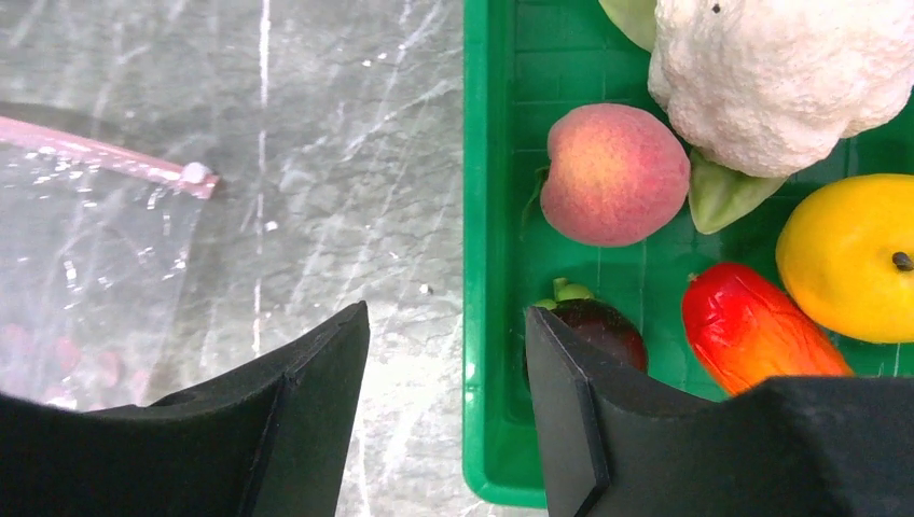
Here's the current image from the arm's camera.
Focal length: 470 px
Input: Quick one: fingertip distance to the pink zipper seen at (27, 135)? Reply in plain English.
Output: approx 37.5 centimetres
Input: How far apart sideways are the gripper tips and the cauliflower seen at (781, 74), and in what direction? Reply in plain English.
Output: About 13.0 centimetres to the right, I think.
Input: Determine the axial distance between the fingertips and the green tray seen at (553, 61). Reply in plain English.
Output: The green tray seen at (553, 61) is 17.7 centimetres ahead.
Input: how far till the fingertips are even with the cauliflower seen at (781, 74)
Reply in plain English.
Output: That'd be 9.0 centimetres.
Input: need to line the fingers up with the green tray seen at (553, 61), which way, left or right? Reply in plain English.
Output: Right, judging by the image.
